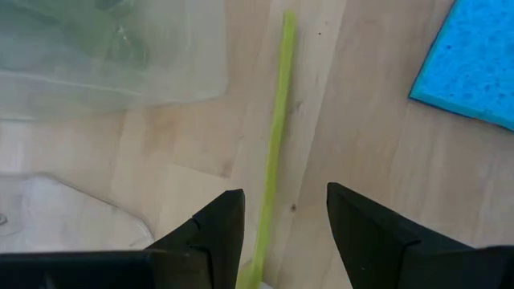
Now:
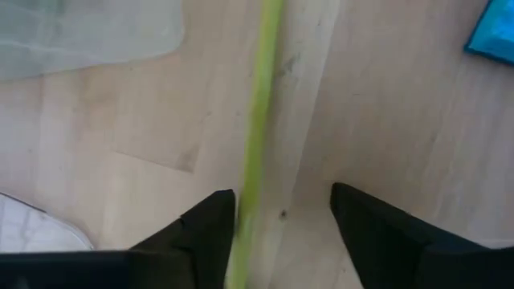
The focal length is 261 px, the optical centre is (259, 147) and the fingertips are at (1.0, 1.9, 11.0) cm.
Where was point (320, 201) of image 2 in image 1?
[319, 198]
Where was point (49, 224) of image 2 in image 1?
[118, 216]
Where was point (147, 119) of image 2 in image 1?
[198, 141]
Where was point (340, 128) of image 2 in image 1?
[331, 149]
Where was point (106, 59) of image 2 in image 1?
[172, 100]
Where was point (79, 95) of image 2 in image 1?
[150, 124]
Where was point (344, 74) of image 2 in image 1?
[334, 113]
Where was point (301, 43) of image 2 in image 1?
[305, 92]
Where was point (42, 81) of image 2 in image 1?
[125, 114]
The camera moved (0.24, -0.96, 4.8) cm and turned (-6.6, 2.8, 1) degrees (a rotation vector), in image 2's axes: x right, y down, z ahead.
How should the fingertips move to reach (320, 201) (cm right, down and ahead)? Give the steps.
Same point in image 1: (319, 198)
Lens distortion: small
Corrected for the turn = (319, 198) rotated by (6.6, -2.8, -1) degrees = (305, 166)
Parallax in y = 166 - 201 = -35 px
Pixels from centre = 166 - 147 = 19 px
Depth = (focal length * move down - pixels from centre * move ahead) / parallax = (261 * (-0.96) - 19 * 4.8) / (-35) = (-250.56 - 91.2) / (-35) = -341.76 / (-35) = 9.8 cm
Right of the camera = (x - centre x) * depth / focal length = (320 - 259) * 9.8 / 261 = 2.3 cm
Down from the camera = (y - centre y) * depth / focal length = (201 - 147) * 9.8 / 261 = 2.0 cm
From the fingertips = (right, down, depth) - fingertips = (2.3, 2.0, 9.8) - (1.0, 1.9, 11.0) = (1.3, 0.1, -1.2) cm
Between the fingers? yes
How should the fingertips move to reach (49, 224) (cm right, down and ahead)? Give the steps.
Same point in image 1: (118, 216)
Lens distortion: small
Corrected for the turn = (118, 216) rotated by (6.6, -2.8, -1) degrees = (106, 189)
Parallax in x = 106 - 49 = 57 px
Pixels from centre = 106 - 259 = -153 px
Depth = (focal length * move right - pixels from centre * move ahead) / parallax = (261 * 0.24 - (-153) * 4.8) / 57 = (62.64 - (-734.4)) / 57 = 797.04 / 57 = 14.0 cm
Right of the camera ~ -11.4 cm
Down from the camera ~ 4.2 cm
From the fingertips = (right, down, depth) - fingertips = (-11.4, 4.2, 14.0) - (1.0, 1.9, 11.0) = (-12.4, 2.3, 3.0) cm
Between the fingers? no
